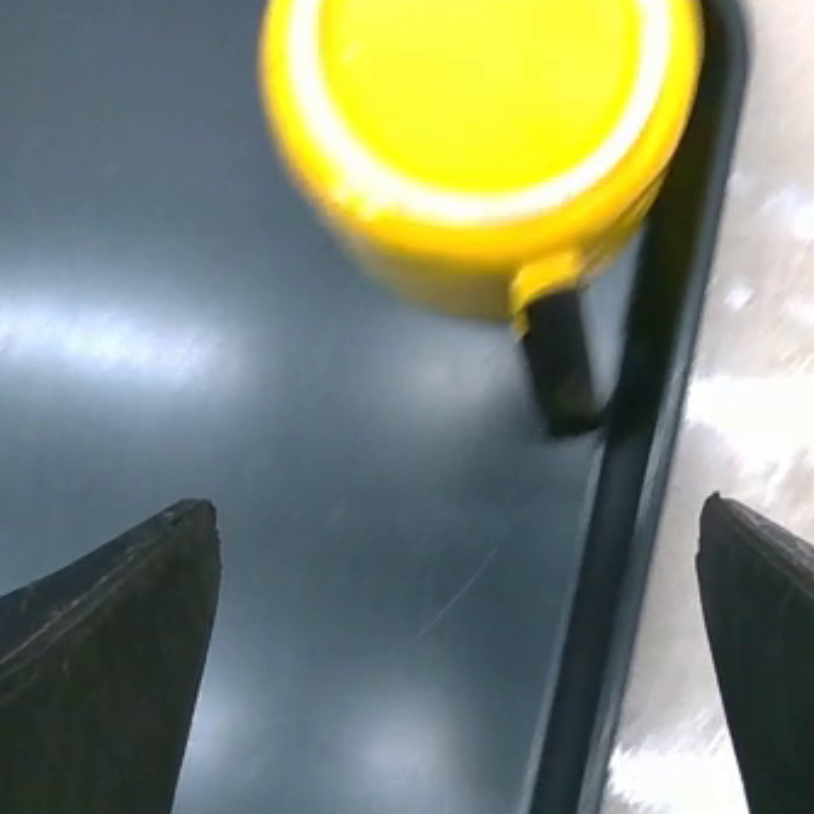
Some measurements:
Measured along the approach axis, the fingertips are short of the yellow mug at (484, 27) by 3.3 in.
